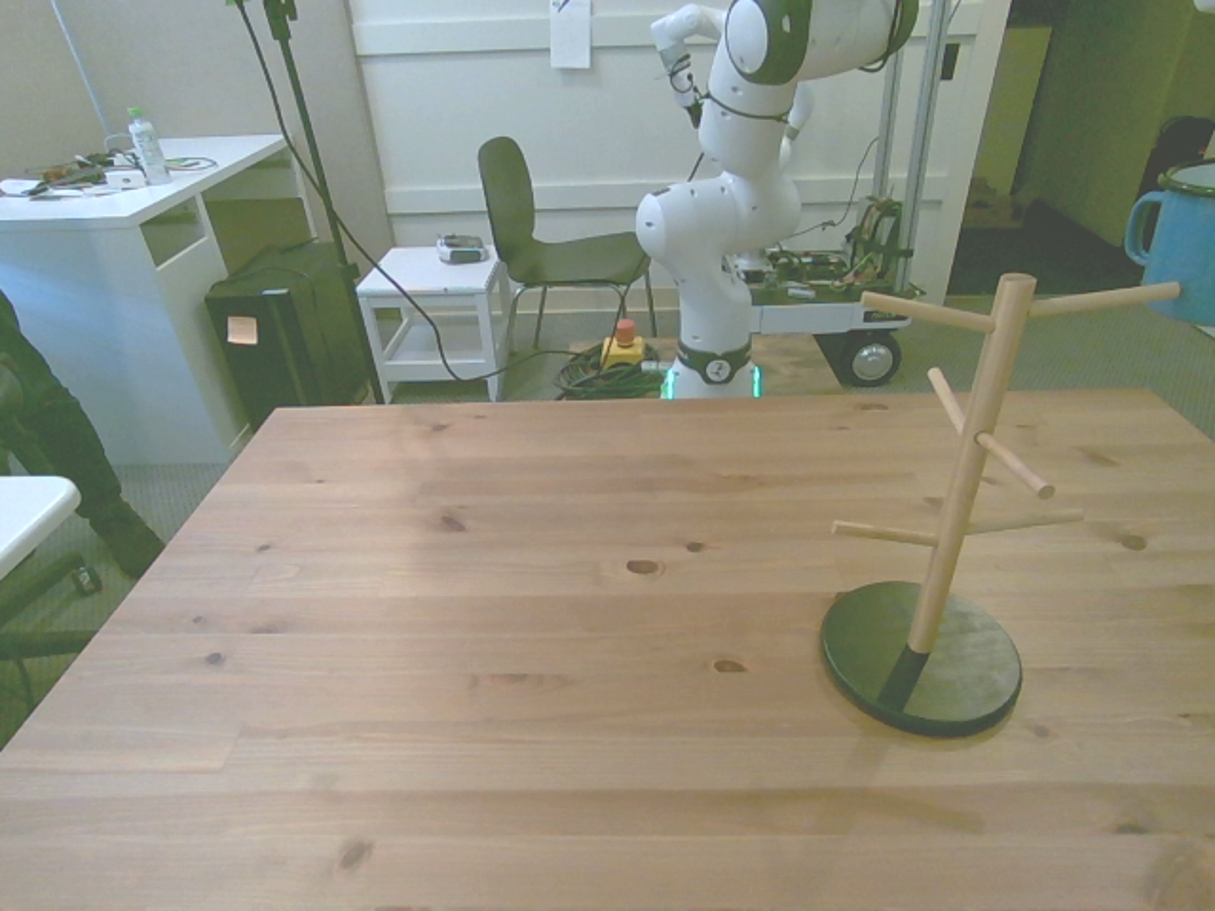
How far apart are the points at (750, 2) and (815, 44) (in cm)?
7.7
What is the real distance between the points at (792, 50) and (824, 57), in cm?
4.6
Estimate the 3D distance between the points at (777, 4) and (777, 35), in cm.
2.6
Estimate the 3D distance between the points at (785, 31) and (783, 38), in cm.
0.7
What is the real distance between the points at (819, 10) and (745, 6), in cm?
7.3
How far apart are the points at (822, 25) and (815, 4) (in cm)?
2.1
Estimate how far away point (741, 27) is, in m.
0.744
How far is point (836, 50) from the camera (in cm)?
75.5
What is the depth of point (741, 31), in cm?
74.5
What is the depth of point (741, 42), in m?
0.751
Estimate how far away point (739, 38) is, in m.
0.751
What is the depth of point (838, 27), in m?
0.739
